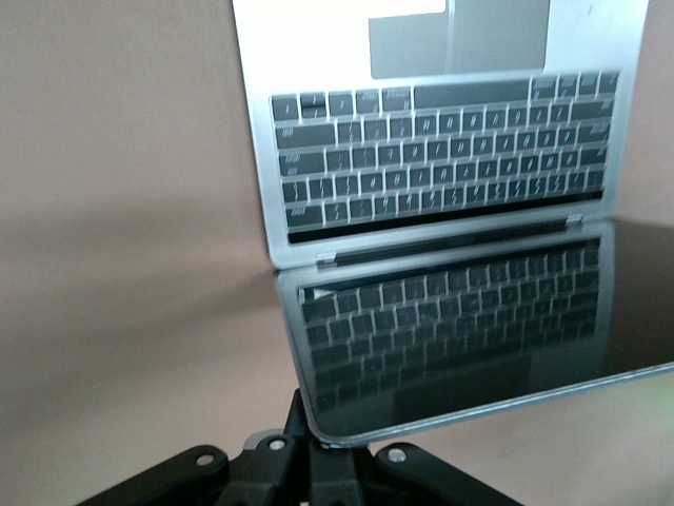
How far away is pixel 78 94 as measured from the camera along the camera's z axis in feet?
0.81

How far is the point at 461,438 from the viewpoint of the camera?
41.9 centimetres

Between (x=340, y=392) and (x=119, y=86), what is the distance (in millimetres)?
230

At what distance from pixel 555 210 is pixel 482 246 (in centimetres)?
8.6

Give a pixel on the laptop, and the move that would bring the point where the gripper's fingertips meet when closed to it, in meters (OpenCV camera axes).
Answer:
(443, 159), offset (0.089, -0.136, 0.145)

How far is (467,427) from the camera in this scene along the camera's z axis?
41.5 cm

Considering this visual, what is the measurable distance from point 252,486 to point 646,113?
0.41 metres

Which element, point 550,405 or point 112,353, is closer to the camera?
point 112,353

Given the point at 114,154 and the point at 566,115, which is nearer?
the point at 114,154

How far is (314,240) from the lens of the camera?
30.7 centimetres

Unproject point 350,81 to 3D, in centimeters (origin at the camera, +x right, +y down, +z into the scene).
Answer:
(0.7, -11.9, 27.6)

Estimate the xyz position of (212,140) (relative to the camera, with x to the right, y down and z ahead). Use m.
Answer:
(-0.086, -0.078, 0.272)

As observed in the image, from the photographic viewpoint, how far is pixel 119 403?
0.32 m

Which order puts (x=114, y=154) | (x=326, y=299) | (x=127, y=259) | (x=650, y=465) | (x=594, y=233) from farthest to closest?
(x=650, y=465)
(x=594, y=233)
(x=127, y=259)
(x=114, y=154)
(x=326, y=299)

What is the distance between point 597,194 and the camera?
1.155 ft

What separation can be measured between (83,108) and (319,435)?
0.25 m

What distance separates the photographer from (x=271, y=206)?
291 mm

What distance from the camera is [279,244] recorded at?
0.30 m
